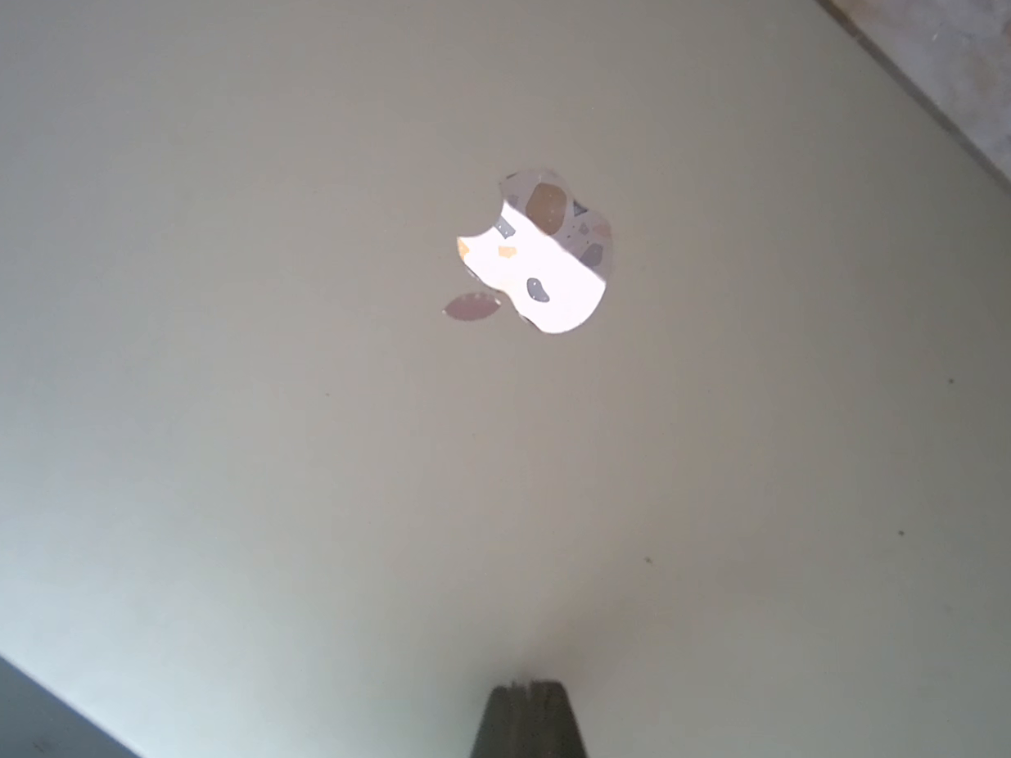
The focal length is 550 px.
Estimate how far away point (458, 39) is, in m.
0.108
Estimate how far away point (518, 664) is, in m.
0.107
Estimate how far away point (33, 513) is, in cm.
8.6
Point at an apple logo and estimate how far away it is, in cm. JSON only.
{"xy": [538, 262], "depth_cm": 11.0}
